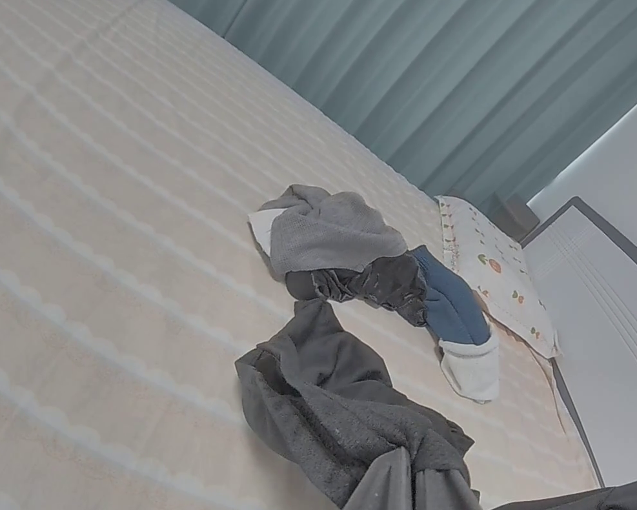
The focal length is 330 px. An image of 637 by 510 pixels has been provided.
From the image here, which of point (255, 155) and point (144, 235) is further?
point (255, 155)

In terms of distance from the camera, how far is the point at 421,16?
1.249 m

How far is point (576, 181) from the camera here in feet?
4.104

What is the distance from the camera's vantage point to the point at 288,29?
1.414 metres

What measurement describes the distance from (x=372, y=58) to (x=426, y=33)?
10.51 inches

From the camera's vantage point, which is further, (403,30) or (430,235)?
(403,30)

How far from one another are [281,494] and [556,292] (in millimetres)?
1107

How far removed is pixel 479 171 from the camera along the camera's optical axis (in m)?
1.537

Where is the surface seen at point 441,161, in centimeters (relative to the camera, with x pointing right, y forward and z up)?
(58.8, 154.9, 47.6)

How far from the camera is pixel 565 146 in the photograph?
4.411 ft

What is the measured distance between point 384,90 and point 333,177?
86.2 centimetres

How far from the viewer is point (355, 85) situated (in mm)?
1473

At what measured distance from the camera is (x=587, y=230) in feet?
3.218

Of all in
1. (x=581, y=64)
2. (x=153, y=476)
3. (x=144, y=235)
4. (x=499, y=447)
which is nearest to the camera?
(x=153, y=476)

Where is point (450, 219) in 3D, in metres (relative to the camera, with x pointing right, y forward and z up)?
(0.465, 1.128, 0.133)

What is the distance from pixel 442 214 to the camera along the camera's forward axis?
1182mm

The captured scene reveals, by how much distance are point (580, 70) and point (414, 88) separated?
2.668ft

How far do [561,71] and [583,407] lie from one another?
1469mm

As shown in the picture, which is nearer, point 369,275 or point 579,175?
point 369,275

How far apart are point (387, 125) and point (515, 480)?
1498 millimetres

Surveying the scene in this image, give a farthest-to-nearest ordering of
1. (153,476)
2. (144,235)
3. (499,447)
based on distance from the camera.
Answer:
(499,447), (144,235), (153,476)

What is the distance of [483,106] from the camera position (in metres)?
1.366

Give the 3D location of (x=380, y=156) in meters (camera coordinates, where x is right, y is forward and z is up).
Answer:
(0.289, 1.605, 0.488)
